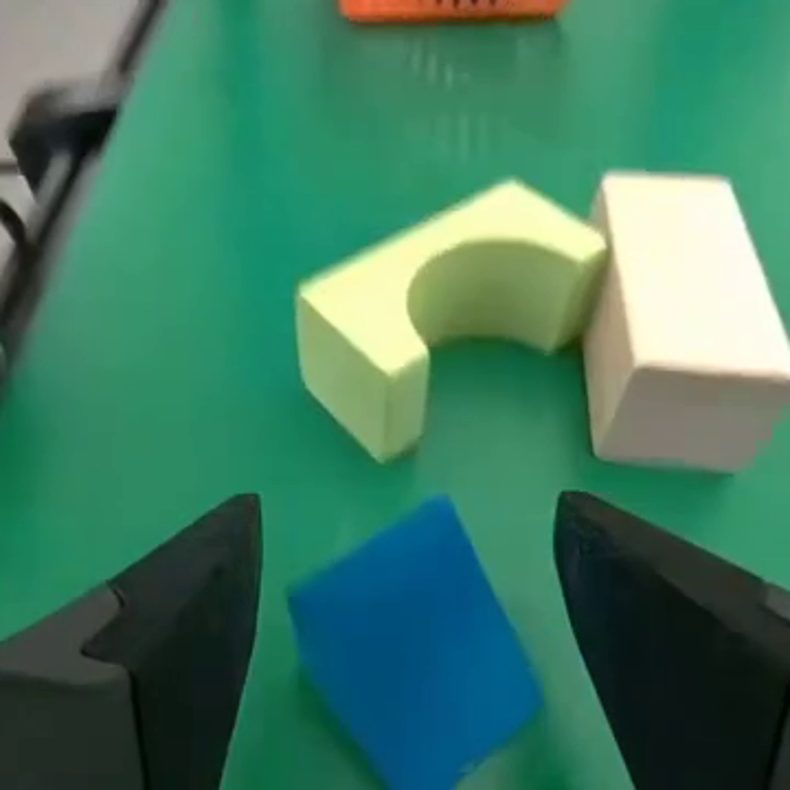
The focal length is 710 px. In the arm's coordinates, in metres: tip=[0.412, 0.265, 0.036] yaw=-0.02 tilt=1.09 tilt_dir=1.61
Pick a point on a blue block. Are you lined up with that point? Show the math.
Blue block: pixel (413, 659)
Going straight down, the gripper lands at: (404, 519)
Gap right in the image ≈ -0.001 m
Gap up in the image ≈ -0.017 m
Image right, in the arm's axes = (cos(yaw), sin(yaw)) = (cos(-0.02), sin(-0.02)) = (1.000, -0.020)
Image up, in the arm's axes = (-sin(yaw), cos(yaw)) = (0.020, 1.000)
Move = gap right * image right + gap up * image up = -0.001 * (1.000, -0.020) + (-0.017) * (0.020, 1.000) = (-0.001, -0.017) m
Goal = tip + move = (0.412, 0.265) + (-0.001, -0.017) = (0.411, 0.248) m
Length of the move = sqrt((-0.001)^2 + (-0.017)^2) = 0.017 m
Lined up (within 0.02 m)? 0.017 < 0.02, so yes
